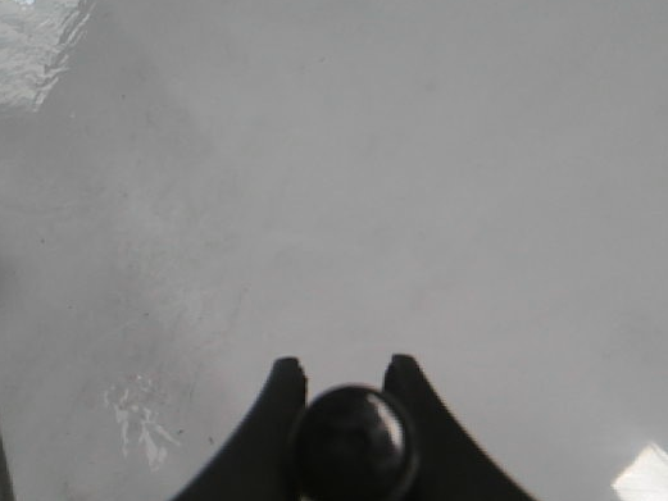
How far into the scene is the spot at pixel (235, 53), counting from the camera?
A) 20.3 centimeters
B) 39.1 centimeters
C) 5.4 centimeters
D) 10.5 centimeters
B
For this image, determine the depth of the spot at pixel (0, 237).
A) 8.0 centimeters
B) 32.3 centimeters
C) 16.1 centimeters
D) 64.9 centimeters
B
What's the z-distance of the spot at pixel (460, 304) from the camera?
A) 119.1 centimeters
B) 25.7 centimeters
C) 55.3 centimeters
B
